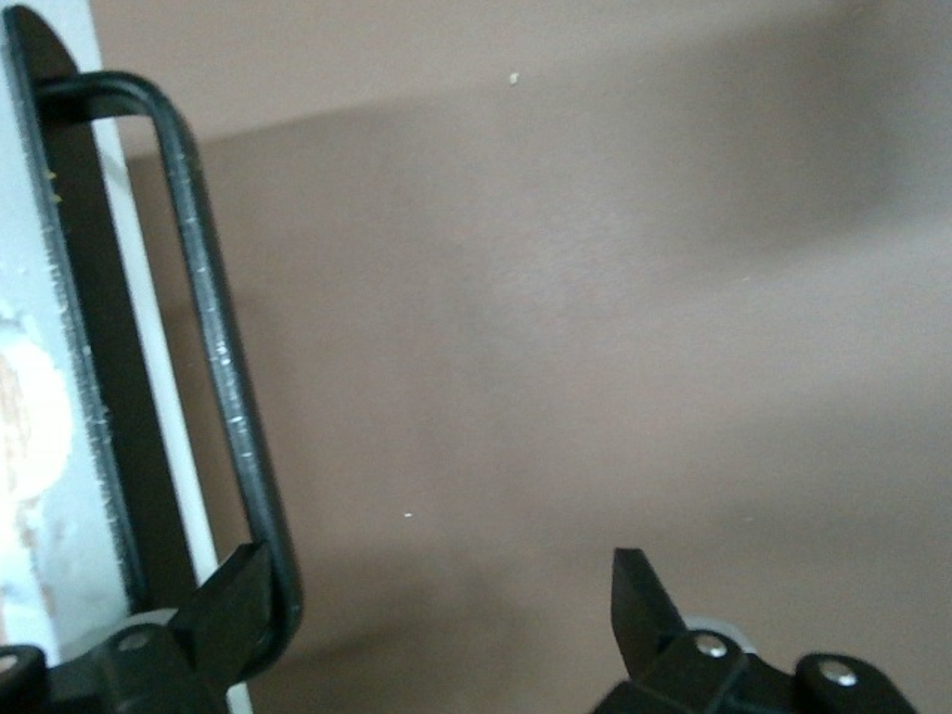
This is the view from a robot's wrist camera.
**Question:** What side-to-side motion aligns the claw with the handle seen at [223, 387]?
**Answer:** Laterally, the handle seen at [223, 387] lies away from the gripper tips by 56 mm to the left.

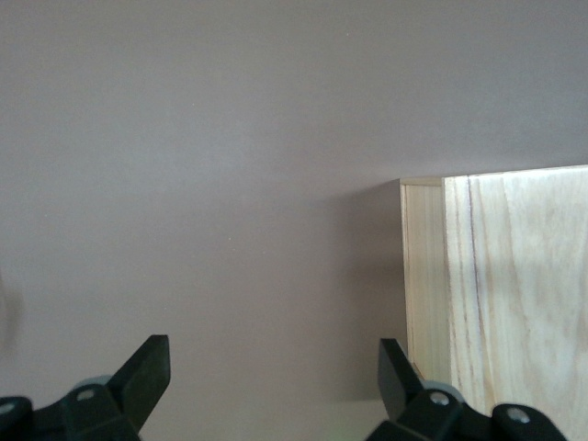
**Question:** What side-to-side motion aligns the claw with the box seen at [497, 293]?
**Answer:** Laterally, the box seen at [497, 293] lies away from the gripper tips by 252 mm to the right.

